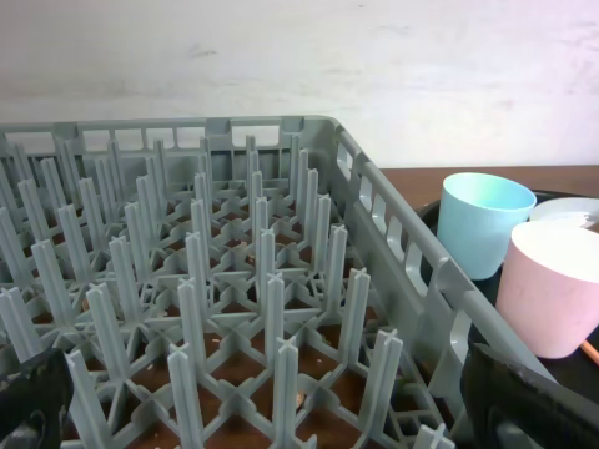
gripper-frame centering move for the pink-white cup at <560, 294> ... right 0.20 m, down 0.09 m
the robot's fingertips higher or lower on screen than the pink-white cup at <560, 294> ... lower
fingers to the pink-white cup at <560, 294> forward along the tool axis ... 0.16 m
